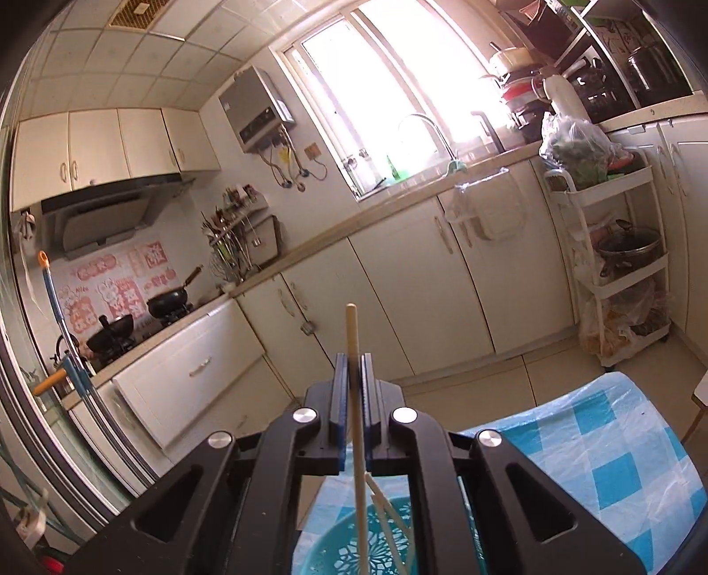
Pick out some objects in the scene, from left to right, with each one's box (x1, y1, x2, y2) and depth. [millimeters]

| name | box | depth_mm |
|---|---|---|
| black wok | [147, 265, 204, 319] | 1180 |
| silver water heater | [219, 66, 295, 153] | 1280 |
| silver faucet | [398, 113, 466, 176] | 839 |
| clear plastic bag | [445, 168, 529, 240] | 688 |

